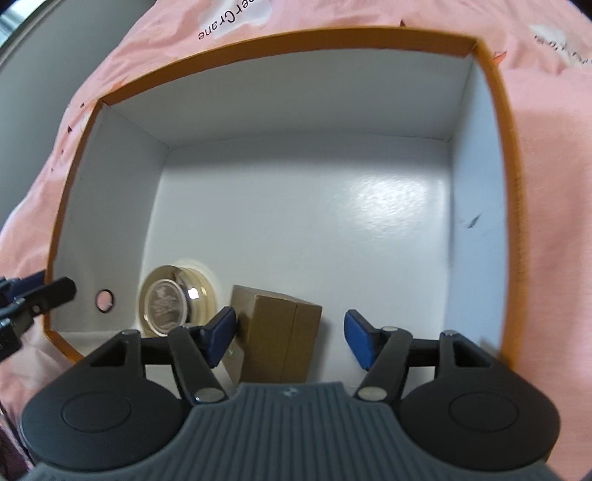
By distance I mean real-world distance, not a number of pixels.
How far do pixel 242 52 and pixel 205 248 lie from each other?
165 millimetres

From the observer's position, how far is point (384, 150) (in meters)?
0.198

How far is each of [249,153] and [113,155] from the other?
0.131 meters

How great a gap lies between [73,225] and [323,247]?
0.210 m

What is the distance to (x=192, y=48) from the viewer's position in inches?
13.57

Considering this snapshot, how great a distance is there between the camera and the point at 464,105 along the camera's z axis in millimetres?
126

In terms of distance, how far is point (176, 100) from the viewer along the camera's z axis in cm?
17.5

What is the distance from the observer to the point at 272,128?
21.2cm

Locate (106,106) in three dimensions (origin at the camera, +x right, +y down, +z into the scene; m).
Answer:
(-0.164, -0.127, 0.182)

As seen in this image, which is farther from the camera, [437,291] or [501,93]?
[437,291]

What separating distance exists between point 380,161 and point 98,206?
0.243 m

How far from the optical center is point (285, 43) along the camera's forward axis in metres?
0.117

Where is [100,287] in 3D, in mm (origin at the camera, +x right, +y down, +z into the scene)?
(-177, 35, 213)

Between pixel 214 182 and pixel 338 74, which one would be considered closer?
pixel 338 74

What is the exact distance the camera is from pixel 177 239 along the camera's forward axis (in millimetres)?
251

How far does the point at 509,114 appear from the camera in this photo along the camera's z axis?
0.248 feet

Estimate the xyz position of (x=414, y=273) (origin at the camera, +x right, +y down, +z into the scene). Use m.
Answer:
(0.087, 0.017, 0.182)

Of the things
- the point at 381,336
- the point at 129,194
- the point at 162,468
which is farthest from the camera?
the point at 129,194

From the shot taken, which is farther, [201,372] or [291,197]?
[291,197]

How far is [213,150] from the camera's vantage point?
0.829 feet

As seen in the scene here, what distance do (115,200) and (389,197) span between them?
0.789ft

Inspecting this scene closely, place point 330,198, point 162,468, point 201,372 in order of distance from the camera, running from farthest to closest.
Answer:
1. point 330,198
2. point 201,372
3. point 162,468

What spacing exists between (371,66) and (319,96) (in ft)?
0.148
